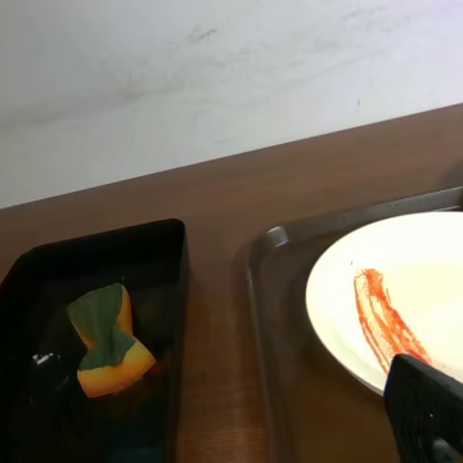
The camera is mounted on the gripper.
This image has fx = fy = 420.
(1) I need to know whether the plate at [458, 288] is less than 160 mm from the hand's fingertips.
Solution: no
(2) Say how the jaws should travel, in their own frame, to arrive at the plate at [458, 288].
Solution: 199 mm right, then 97 mm down, then 182 mm forward
